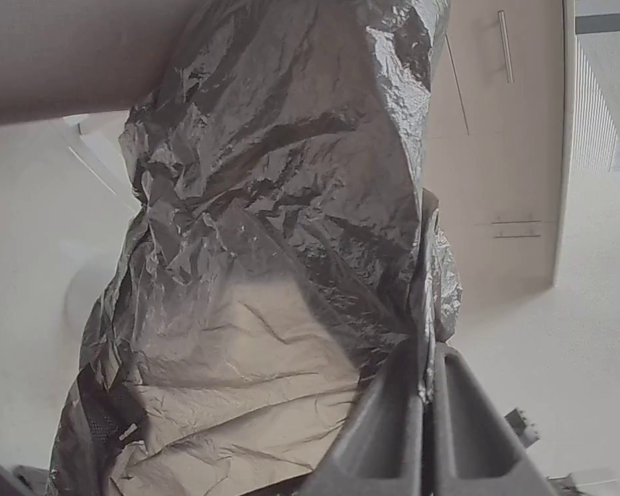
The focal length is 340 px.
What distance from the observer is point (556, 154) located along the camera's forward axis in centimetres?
63.2

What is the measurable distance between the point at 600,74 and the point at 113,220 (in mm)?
1445

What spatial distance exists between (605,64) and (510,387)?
1.178 metres

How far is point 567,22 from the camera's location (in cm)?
38.1

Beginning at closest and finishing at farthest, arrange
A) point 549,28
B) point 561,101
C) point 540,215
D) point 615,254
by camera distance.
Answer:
point 549,28 < point 561,101 < point 540,215 < point 615,254

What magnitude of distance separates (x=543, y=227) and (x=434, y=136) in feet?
1.531

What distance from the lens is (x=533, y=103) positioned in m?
0.552

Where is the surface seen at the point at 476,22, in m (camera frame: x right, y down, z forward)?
(0.275, -0.394, 0.466)

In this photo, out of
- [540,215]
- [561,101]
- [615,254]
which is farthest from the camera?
[615,254]

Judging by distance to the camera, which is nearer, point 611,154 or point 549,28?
point 549,28

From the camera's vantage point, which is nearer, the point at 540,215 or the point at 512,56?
the point at 512,56

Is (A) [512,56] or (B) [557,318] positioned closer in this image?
(A) [512,56]

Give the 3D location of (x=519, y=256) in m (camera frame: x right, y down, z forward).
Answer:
(0.706, 0.057, 1.045)

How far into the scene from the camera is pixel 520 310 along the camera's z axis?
3.763ft

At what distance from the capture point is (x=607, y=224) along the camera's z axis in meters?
1.088

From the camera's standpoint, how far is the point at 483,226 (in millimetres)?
967

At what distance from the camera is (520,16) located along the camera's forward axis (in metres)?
0.419

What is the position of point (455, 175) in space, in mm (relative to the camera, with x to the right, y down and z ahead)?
(373, -183, 826)

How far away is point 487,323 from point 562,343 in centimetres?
28.9

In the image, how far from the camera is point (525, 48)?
0.463 metres

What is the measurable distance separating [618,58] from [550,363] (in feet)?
3.596

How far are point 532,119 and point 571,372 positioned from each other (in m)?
0.900

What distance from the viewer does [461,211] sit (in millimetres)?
940
